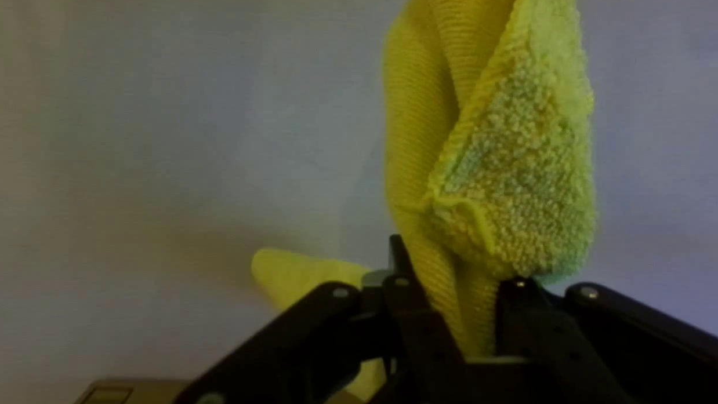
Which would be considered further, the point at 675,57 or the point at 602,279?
the point at 602,279

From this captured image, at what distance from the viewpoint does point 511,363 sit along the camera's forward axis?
95mm

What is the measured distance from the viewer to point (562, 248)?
0.127 m

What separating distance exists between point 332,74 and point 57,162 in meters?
0.225

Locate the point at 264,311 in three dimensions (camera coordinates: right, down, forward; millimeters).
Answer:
(-82, 95, 367)

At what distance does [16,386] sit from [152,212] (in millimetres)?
264

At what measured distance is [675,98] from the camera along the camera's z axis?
0.897 ft

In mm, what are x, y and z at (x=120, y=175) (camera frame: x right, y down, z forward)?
(-183, -20, 327)

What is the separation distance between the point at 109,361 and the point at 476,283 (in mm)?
406

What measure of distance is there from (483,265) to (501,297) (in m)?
0.011

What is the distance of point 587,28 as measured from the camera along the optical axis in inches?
10.30

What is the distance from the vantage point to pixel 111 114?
30.8cm

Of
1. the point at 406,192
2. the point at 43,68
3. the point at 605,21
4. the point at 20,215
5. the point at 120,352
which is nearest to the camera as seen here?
the point at 406,192

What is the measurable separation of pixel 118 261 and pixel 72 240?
3.9cm

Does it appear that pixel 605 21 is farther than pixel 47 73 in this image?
No

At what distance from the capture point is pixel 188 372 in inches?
15.75

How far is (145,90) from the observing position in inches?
11.78

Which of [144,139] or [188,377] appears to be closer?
[144,139]

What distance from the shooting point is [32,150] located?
0.325m

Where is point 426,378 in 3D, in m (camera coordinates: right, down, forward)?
(0.013, 0.033, 0.080)

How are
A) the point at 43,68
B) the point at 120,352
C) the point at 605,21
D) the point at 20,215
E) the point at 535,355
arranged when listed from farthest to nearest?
the point at 120,352, the point at 20,215, the point at 43,68, the point at 605,21, the point at 535,355

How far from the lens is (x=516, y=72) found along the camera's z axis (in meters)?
0.108

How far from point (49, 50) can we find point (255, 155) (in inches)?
6.08
